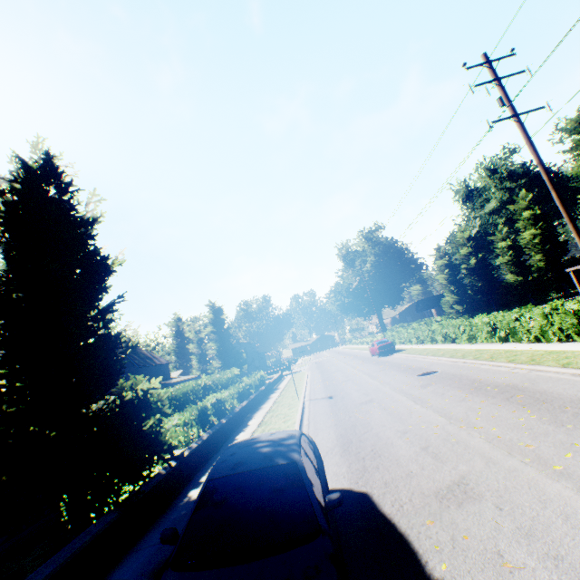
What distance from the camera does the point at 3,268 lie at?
7.49m

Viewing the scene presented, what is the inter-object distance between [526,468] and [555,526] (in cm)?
146

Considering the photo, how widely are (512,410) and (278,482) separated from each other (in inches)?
273

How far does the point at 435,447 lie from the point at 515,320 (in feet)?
44.9

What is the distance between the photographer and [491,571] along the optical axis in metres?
3.27

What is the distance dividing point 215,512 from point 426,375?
44.6 feet

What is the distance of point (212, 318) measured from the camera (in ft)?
175

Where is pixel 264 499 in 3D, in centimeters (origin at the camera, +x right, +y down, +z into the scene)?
(-31, 252, 348)

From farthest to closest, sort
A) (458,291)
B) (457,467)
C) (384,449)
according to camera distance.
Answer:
(458,291) → (384,449) → (457,467)

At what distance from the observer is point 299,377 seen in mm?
31594

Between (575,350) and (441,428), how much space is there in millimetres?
7756

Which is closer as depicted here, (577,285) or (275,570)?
(275,570)

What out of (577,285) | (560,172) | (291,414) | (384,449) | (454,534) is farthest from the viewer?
(560,172)

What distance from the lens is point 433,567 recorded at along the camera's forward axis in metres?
3.53

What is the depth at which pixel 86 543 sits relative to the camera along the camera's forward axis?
514cm

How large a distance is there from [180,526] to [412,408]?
300 inches

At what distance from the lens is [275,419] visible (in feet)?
45.8

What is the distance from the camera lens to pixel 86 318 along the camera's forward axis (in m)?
8.13

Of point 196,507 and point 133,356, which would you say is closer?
point 196,507

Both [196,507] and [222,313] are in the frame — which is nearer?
[196,507]

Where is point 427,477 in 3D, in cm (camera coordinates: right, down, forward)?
(261, 356, 552)

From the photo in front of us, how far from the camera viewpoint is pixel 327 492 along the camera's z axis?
13.4ft

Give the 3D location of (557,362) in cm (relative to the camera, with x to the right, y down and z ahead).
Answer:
(923, 251, 999)
